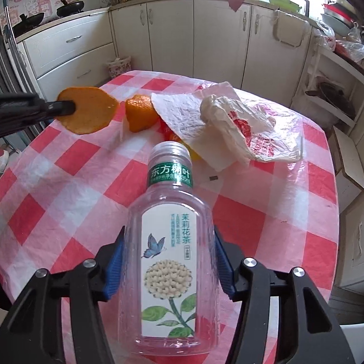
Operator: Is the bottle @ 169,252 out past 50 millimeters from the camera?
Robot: Yes
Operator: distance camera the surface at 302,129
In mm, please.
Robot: The camera is separated from the surface at 302,129 by 246 millimeters.
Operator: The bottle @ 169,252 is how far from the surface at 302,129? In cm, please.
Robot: The segment joining the surface at 302,129 and the bottle @ 169,252 has a length of 30.8 centimeters.
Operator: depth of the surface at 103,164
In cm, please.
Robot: The surface at 103,164 appears at a camera distance of 19.3 centimeters.
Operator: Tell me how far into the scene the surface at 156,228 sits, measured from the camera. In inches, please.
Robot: Along the camera's viewing axis, the surface at 156,228 is 3.5 inches out.
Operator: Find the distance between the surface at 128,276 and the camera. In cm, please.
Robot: Relative to the camera, the surface at 128,276 sits at a depth of 7.7 centimeters.
